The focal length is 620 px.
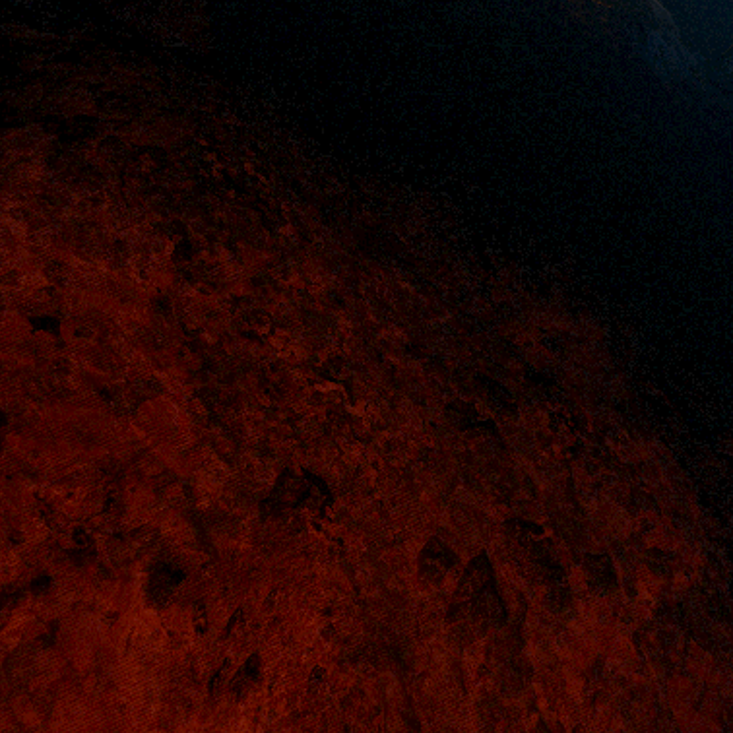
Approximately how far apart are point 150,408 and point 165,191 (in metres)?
0.79

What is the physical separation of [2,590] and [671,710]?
2.19 meters

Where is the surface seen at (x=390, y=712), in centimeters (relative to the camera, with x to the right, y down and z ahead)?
(7, 101, 172)

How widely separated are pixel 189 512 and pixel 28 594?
446mm

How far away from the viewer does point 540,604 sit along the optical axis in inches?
83.0

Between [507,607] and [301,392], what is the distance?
3.29 feet

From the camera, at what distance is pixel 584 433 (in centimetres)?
256

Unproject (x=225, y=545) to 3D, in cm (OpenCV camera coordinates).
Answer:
(-40, 52, 172)

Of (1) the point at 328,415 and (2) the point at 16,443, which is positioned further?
(1) the point at 328,415

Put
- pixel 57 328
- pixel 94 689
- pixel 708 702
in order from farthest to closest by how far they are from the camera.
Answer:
1. pixel 708 702
2. pixel 57 328
3. pixel 94 689

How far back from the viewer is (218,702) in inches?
59.6

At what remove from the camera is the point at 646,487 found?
2.57 metres

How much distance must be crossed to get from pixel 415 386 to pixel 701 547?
1.44 m

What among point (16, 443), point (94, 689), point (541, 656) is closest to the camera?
point (94, 689)

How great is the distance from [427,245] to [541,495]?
1.25m

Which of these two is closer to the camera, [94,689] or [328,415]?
[94,689]

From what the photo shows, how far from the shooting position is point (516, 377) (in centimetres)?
261

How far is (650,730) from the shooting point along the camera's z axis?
81.4 inches

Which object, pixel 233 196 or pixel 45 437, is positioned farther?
pixel 233 196

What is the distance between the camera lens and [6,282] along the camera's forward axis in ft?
5.78

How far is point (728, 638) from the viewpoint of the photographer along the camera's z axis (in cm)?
237

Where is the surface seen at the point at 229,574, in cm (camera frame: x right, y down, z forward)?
(-39, 59, 170)

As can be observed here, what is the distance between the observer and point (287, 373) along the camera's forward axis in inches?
81.5
